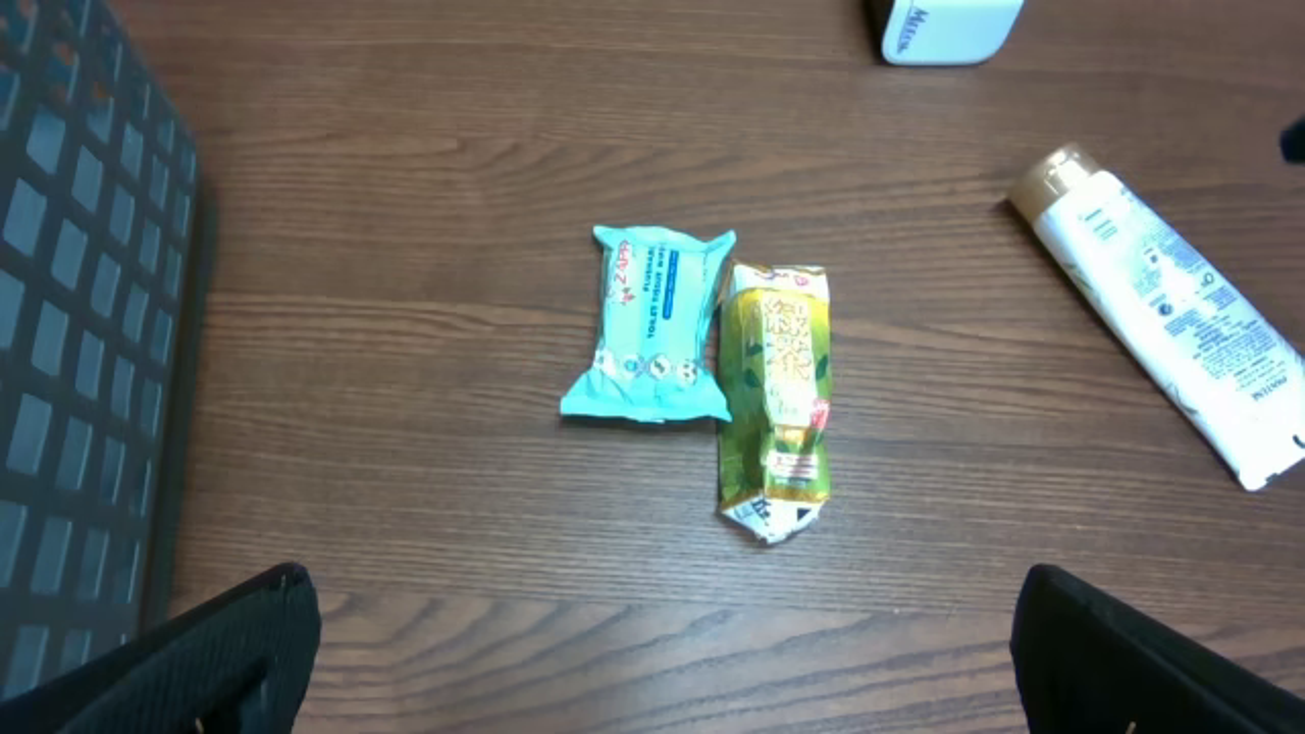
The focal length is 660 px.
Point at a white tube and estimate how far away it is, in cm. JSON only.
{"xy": [1220, 363], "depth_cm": 35.9}
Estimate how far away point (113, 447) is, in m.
0.266
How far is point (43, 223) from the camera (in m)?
0.237
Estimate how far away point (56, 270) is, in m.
0.241
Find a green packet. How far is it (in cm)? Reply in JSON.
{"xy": [777, 380], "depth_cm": 31.9}
